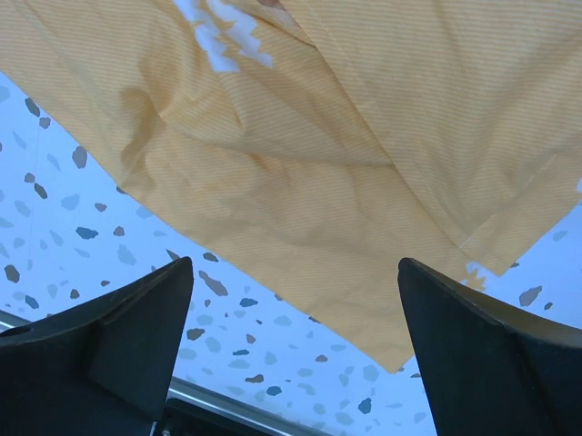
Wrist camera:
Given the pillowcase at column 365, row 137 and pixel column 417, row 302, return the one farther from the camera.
the pillowcase at column 365, row 137

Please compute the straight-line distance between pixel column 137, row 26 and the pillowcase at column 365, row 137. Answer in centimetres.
15.2 cm

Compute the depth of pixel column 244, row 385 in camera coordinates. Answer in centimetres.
34.9 cm

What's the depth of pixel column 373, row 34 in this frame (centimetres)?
19.7 cm

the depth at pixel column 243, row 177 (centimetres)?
25.5 cm

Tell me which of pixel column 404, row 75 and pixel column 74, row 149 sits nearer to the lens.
pixel column 404, row 75

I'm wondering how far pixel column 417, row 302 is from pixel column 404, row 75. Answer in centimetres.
13.8 cm

